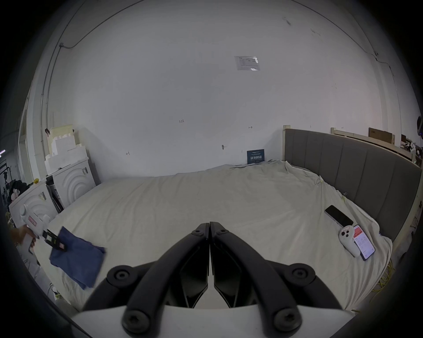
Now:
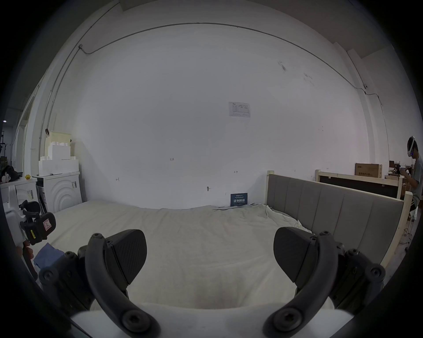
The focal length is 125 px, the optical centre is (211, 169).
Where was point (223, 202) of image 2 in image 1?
[239, 160]
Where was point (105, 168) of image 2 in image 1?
[113, 145]
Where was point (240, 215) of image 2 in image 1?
[259, 172]
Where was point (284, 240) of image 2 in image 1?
on the gripper
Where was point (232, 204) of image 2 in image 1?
[249, 162]
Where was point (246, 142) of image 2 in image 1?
[258, 96]
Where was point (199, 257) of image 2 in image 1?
[224, 217]
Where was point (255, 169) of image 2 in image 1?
[270, 125]
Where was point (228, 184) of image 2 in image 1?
[243, 141]
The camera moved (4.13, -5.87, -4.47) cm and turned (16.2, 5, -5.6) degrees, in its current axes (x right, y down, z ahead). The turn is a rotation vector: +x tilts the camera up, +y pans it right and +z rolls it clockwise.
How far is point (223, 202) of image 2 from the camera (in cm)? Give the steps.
Match in image 1: (239, 160)
Lens distortion: small
Corrected for the turn = (239, 160) rotated by (-16.2, -5, 5.6) degrees = (227, 198)
Shift in x = 227 − 223 = 4 px, too small to triangulate
Estimated depth ≈ 121.4 cm
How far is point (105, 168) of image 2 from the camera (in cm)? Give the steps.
Match in image 1: (113, 145)
Lens distortion: too large to triangulate
Estimated depth ≈ 108.3 cm
